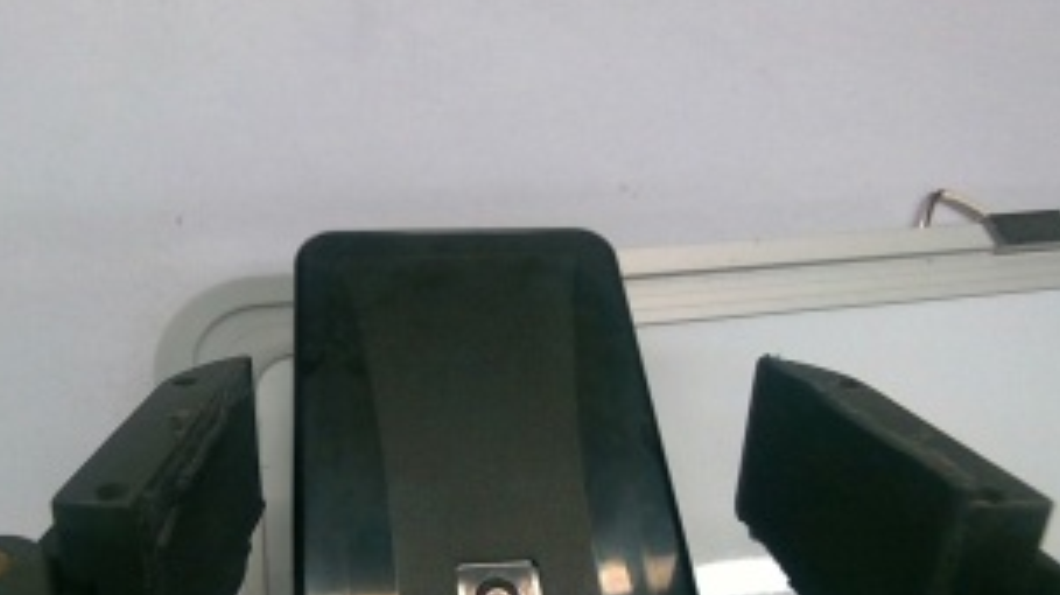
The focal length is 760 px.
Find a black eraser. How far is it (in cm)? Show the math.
Pixel: (477, 558)
Edge pixels: (299, 524), (673, 524)
Size in pixels = 673 - 299 = 374 px
Physical size ≈ 4.4 cm
Depth = focal length × physical size / size in pixels = 760 × 4.4 / 374 = 8.9 cm
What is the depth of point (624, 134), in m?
0.184
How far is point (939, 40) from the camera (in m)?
0.209
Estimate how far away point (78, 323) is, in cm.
14.9
